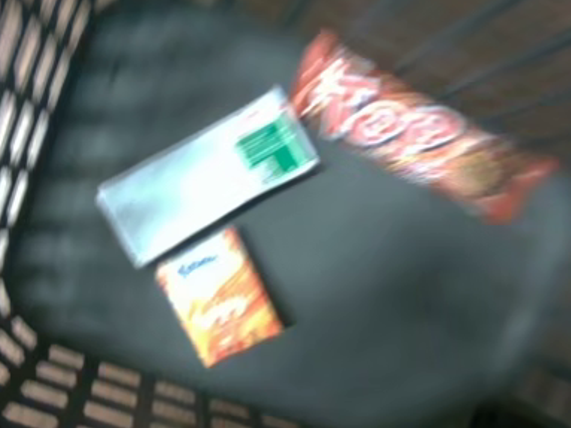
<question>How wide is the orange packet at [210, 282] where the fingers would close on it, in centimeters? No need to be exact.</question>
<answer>~5 centimeters</answer>
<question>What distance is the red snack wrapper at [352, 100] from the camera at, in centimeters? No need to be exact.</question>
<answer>~30 centimeters</answer>
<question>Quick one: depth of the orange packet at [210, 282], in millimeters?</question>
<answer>~301 millimeters</answer>
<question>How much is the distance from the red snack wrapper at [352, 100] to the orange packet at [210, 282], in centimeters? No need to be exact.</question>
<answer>~14 centimeters</answer>
